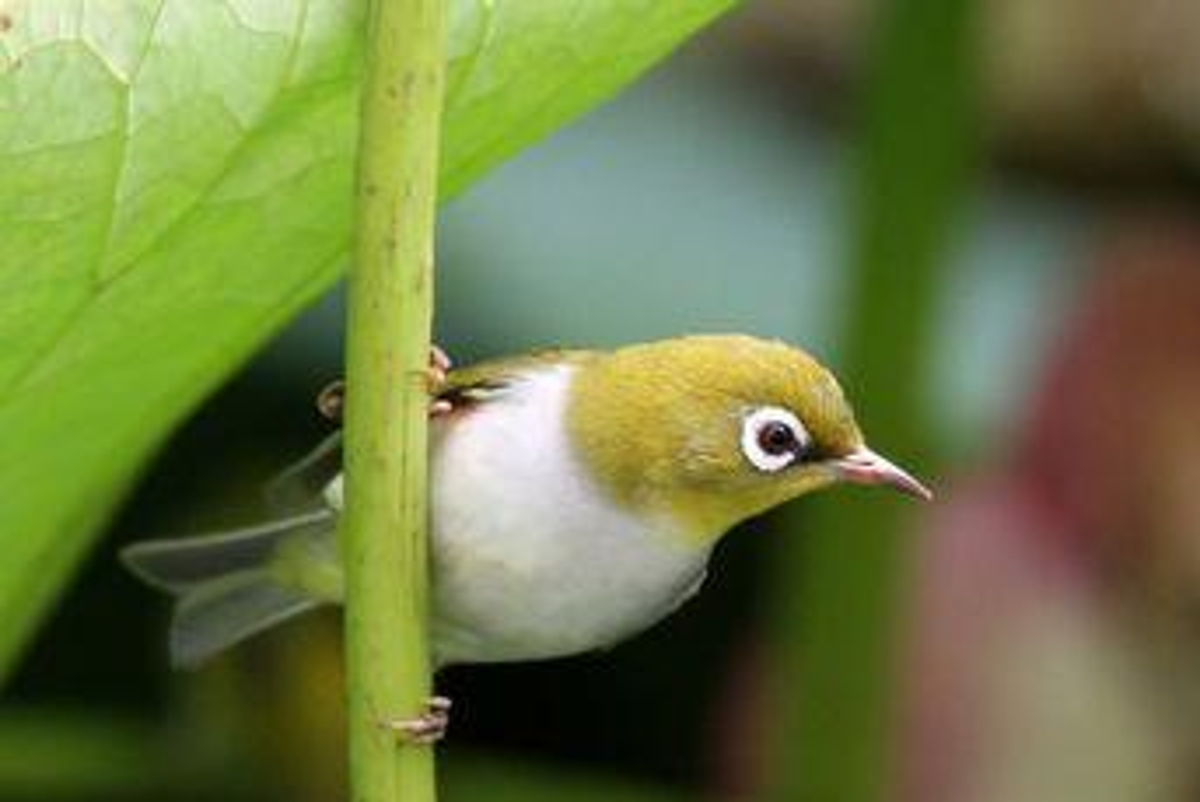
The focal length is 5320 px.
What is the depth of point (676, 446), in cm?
55.6
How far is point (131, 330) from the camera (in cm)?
64.0
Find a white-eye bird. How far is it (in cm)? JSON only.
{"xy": [551, 499], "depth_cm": 56.8}
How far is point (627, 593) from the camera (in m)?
0.563
